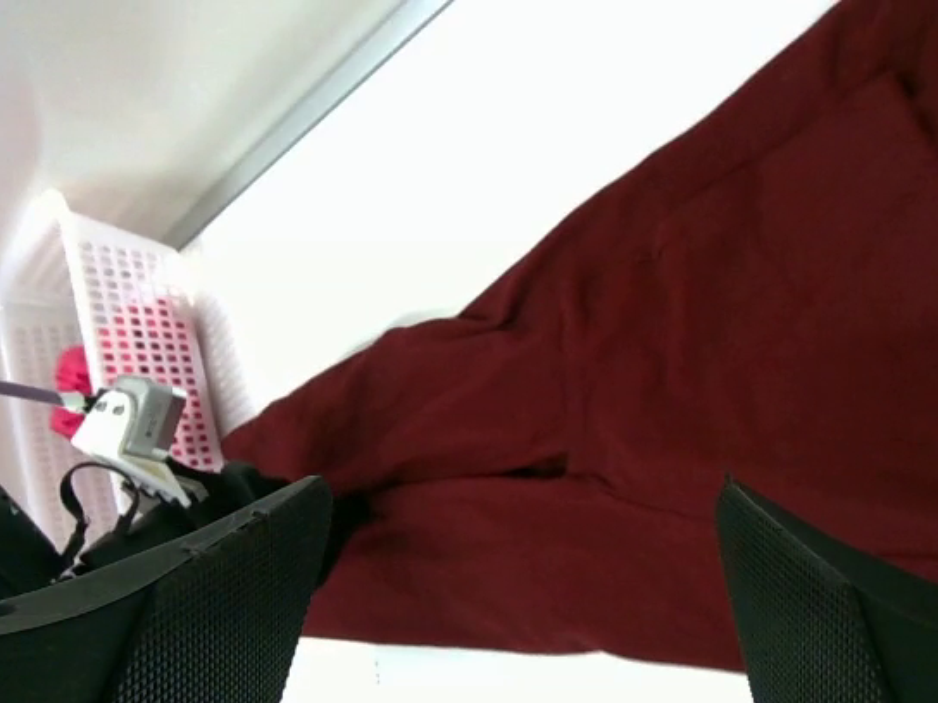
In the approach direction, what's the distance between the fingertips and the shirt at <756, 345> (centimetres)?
About 12.6cm
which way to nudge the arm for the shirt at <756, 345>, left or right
Right
